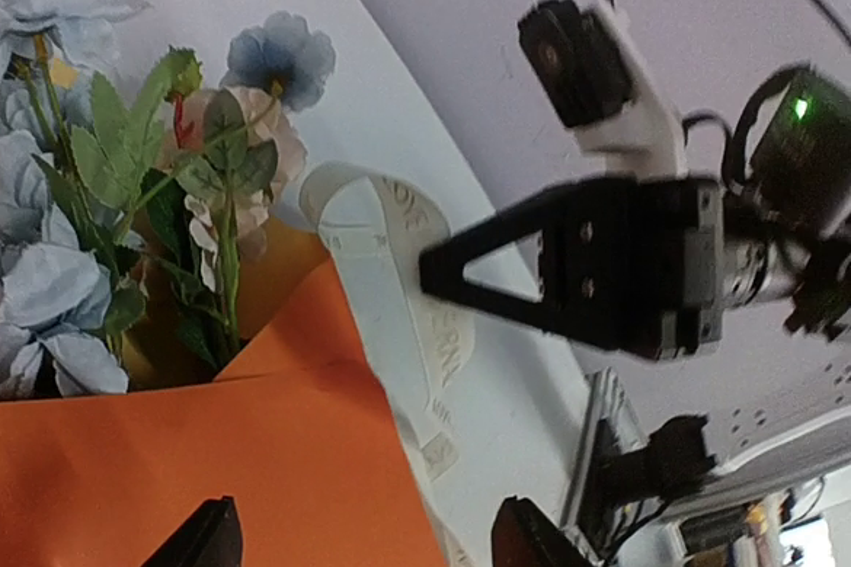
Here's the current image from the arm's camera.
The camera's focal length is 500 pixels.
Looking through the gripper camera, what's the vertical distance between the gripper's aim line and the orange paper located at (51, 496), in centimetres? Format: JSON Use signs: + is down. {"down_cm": 2.5}
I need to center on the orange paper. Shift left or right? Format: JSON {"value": "left"}
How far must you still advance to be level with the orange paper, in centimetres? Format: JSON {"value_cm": 1.4}
